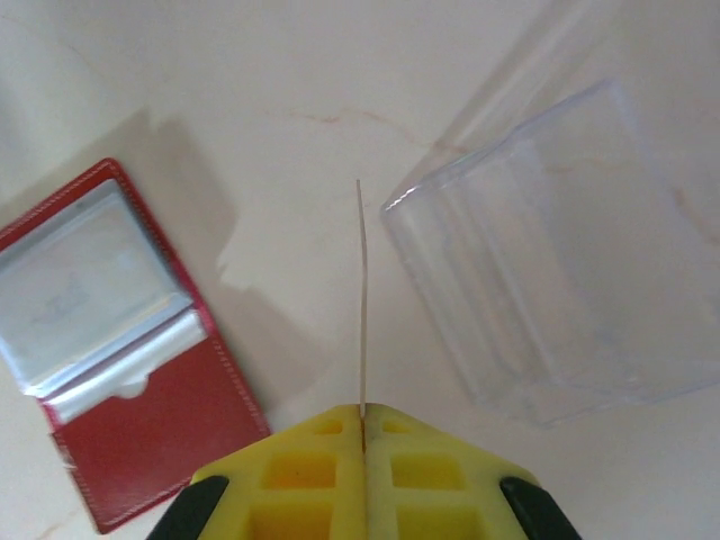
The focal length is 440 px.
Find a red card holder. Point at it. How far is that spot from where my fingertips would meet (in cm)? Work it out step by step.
Where the fingertips would meet: at (364, 428), depth ≈ 9.4 cm
Red card holder: at (110, 338), depth ≈ 21.0 cm
Ahead = object depth − fingertip depth = 21.0 − 9.4 = 11.6 cm
Right of the fingertips ≈ -11.9 cm
Down from the fingertips ≈ -0.1 cm
Total distance = √(ahead² + right² + down²) = √(11.6² + (-11.9)² + (-0.1)²) = 16.6 cm
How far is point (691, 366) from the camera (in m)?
0.196
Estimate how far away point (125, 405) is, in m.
0.214
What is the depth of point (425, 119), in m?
0.201
